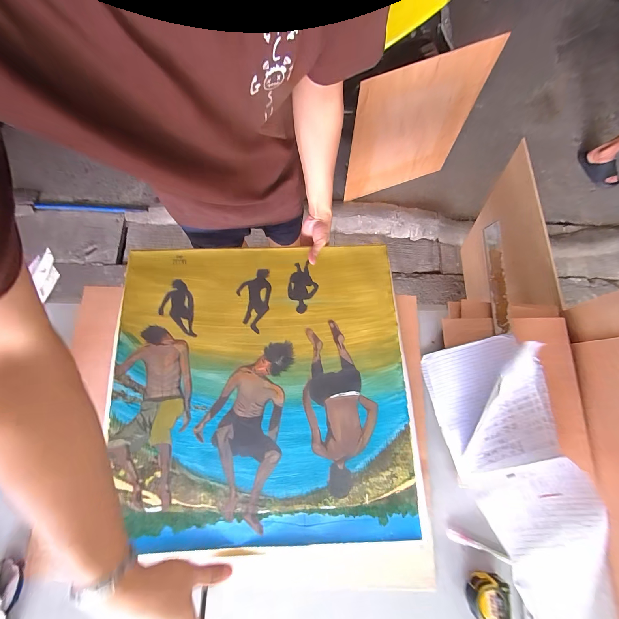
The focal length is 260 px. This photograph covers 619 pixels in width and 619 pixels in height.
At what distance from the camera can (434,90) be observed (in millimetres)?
1052

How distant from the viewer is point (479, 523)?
0.506 m

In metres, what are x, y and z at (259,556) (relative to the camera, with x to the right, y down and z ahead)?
(-0.094, 0.462, 0.496)

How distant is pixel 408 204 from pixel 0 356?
1642mm

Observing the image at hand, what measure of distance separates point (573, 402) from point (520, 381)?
0.156 meters

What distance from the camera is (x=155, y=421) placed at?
0.546 m

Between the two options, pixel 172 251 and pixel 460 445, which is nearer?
pixel 460 445

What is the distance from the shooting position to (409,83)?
0.994 m

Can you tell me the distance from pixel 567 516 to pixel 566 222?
1.630 meters

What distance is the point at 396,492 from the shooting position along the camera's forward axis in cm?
51.8

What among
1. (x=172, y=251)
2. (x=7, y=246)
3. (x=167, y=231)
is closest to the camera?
(x=7, y=246)

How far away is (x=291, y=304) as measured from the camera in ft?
1.978

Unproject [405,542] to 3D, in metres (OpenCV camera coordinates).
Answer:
(0.183, 0.443, 0.504)

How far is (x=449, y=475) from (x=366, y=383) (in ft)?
0.803

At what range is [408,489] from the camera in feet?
1.700

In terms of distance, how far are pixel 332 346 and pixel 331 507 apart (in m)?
0.311

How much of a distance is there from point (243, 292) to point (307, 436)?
33.7 cm

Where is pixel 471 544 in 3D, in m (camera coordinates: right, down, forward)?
(0.310, 0.448, 0.506)

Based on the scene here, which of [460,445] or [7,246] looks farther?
[460,445]

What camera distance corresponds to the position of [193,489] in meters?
0.519

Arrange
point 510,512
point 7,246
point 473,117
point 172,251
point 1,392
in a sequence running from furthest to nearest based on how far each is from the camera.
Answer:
point 473,117 → point 172,251 → point 510,512 → point 1,392 → point 7,246

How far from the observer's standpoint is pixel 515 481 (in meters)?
0.485
